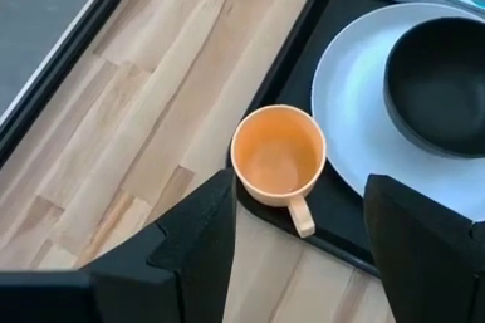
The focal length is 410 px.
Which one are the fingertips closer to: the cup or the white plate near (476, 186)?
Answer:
The cup
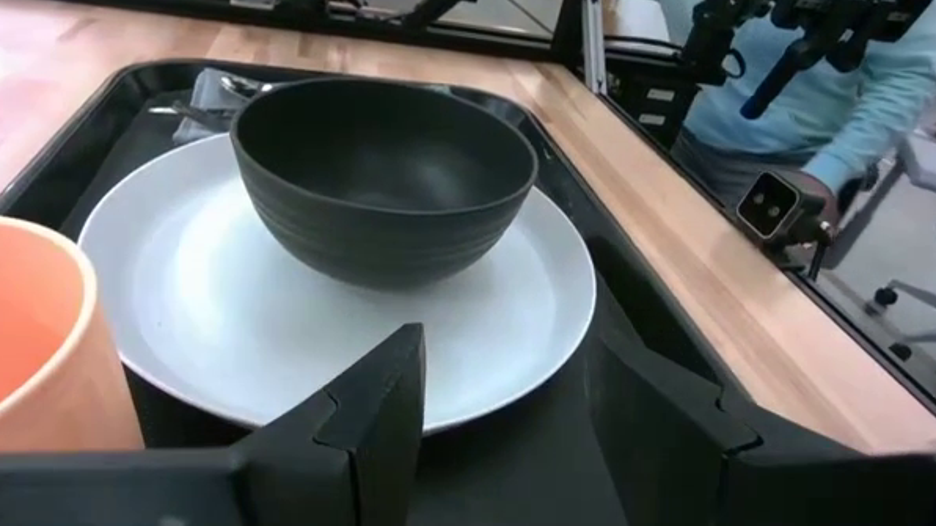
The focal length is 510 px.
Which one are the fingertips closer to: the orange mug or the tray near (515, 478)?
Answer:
The orange mug
